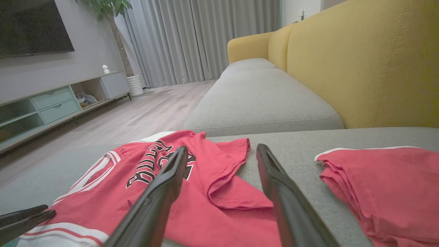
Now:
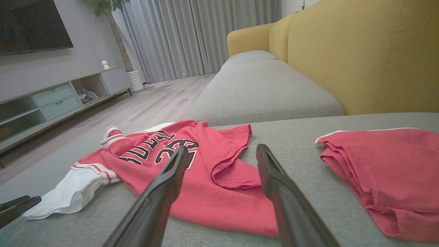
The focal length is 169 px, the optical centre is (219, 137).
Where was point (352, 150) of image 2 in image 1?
[352, 172]
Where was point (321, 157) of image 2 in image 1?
[320, 177]
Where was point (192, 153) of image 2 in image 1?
[189, 168]
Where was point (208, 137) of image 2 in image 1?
[205, 150]
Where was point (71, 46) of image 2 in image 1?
[72, 50]
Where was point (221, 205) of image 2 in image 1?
[216, 227]
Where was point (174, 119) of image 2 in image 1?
[173, 125]
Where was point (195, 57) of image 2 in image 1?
[195, 63]
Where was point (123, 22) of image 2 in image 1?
[125, 28]
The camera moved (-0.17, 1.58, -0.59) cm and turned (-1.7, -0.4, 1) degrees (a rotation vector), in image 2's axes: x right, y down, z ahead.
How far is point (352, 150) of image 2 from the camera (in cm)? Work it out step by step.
Same point in image 1: (352, 172)
Lens distortion: small
Corrected for the turn = (352, 172) rotated by (1.7, 0.4, -1) degrees = (354, 165)
Disparity in y = 165 - 150 = 15 px
Pixels from centre = 165 - 137 = 28 px
Depth = (focal length × move down - pixels from centre × move ahead) / disparity = (169 × 1.58 - 28 × (-0.59)) / 15 = (267.02 - (-16.52)) / 15 = 283.54 / 15 = 18.9 cm
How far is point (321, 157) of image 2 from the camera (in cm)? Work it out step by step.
Same point in image 1: (320, 177)
Lens distortion: small
Corrected for the turn = (320, 177) rotated by (1.7, 0.4, -1) degrees = (322, 170)
Disparity in y = 170 - 157 = 13 px
Pixels from centre = 170 - 137 = 33 px
Depth = (focal length × move down - pixels from centre × move ahead) / disparity = (169 × 1.58 - 33 × (-0.59)) / 13 = (267.02 - (-19.47)) / 13 = 286.49 / 13 = 22.0 cm
